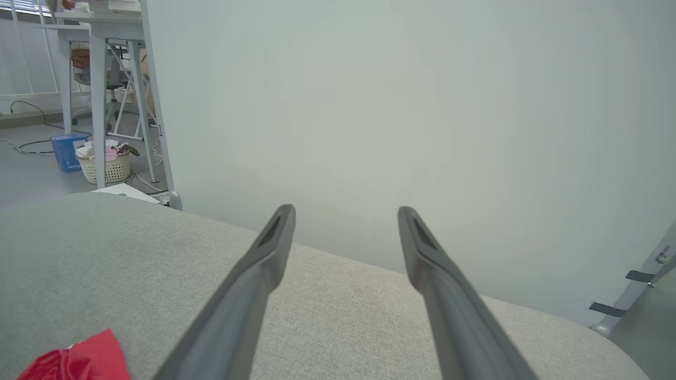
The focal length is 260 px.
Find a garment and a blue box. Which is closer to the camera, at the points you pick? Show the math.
Garment: at (92, 360), depth ~ 21.9 cm
Blue box: at (66, 143), depth ~ 144.9 cm
Depths: 21.9 < 144.9
Answer: garment
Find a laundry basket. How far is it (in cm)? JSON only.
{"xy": [118, 170], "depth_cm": 138.0}
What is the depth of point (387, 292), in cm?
38.5
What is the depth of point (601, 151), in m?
0.410
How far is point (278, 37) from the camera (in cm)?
53.6
